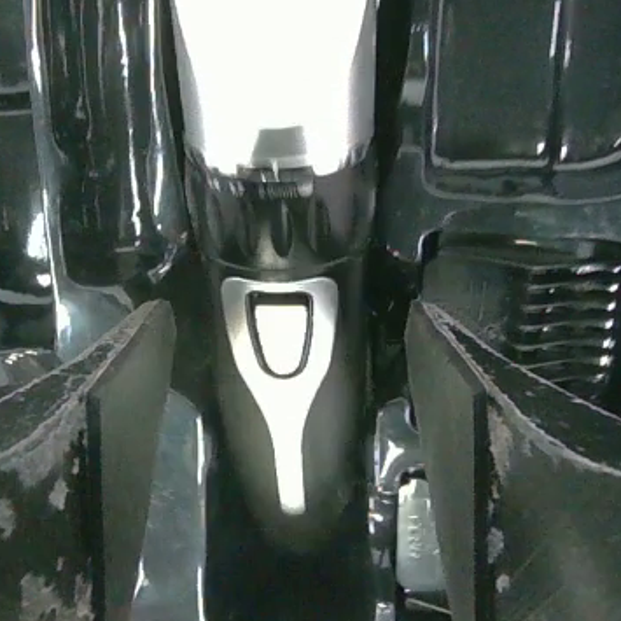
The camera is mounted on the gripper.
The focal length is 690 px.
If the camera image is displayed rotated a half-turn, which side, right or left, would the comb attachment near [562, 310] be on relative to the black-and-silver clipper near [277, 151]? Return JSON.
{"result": "left"}
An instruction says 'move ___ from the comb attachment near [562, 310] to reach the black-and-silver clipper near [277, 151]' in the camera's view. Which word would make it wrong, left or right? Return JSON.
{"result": "right"}
